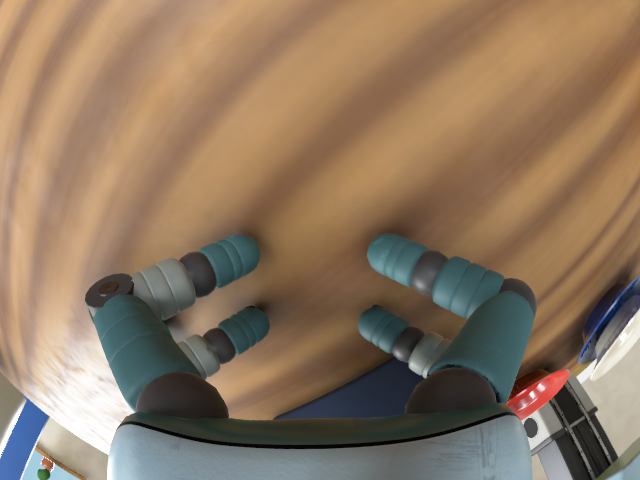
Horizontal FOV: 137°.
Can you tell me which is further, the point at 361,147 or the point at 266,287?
the point at 266,287

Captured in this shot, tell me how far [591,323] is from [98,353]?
0.42 m

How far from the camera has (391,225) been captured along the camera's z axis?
106mm

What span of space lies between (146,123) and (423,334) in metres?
0.14

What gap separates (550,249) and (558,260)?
16mm

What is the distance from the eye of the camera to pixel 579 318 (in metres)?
0.15

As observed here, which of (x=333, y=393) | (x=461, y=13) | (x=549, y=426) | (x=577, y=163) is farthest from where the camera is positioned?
(x=549, y=426)

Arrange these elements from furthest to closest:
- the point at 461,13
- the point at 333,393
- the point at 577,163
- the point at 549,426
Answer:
the point at 549,426
the point at 333,393
the point at 577,163
the point at 461,13

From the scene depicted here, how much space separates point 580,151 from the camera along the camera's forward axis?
0.291ft

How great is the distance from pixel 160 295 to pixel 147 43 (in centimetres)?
9.3

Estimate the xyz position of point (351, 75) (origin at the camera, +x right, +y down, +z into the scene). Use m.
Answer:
(0.011, -0.056, 0.079)

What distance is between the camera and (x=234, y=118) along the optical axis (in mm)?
85

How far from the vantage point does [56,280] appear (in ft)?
0.38

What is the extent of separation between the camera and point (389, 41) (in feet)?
0.24

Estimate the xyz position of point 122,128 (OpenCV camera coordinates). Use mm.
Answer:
(-80, -45, 82)

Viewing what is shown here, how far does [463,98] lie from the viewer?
0.270 ft

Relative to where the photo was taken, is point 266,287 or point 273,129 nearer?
point 273,129

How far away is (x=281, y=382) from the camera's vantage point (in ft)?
0.50

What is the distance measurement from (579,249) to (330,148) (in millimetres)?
172

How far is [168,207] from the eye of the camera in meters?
0.10

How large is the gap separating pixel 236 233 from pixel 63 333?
0.653ft

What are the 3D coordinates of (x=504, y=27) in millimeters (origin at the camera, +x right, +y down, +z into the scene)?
(76, -87, 66)

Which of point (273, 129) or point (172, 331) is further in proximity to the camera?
point (172, 331)
